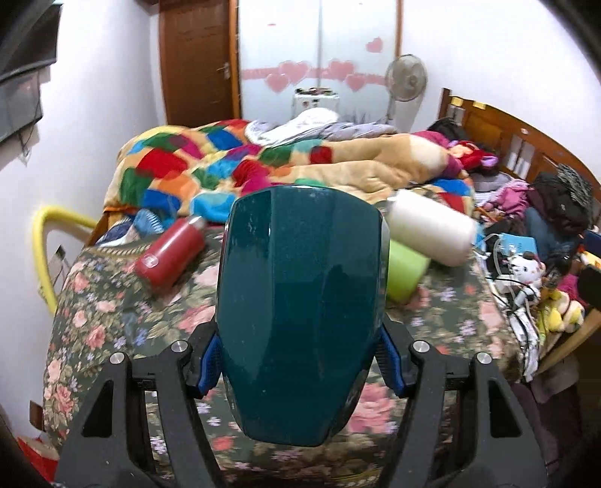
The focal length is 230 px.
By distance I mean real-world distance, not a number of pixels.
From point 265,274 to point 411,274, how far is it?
21.1 centimetres

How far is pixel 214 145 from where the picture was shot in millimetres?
834

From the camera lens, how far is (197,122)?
2263mm

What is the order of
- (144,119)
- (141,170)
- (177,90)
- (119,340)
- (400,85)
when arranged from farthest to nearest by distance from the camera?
(177,90) → (144,119) → (400,85) → (141,170) → (119,340)

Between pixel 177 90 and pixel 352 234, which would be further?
pixel 177 90

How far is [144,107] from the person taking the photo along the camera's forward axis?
1.69 meters

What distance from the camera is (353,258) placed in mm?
74

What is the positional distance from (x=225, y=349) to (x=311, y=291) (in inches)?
1.61

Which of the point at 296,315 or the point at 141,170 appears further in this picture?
the point at 141,170

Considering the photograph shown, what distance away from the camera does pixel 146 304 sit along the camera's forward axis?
0.26 m

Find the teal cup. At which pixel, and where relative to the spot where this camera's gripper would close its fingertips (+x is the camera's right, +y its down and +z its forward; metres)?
(301, 319), offset (0.000, -0.011, -0.061)

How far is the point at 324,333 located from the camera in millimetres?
70

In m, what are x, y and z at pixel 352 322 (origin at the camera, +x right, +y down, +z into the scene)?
(0.017, 0.027, 0.074)

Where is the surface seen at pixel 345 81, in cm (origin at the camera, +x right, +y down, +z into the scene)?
(39.8, -148.7, 173.4)

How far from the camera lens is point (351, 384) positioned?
0.07 metres

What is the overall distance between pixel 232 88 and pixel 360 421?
7.161 ft

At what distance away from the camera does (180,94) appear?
1.98 m

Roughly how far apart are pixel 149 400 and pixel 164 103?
9.620 feet
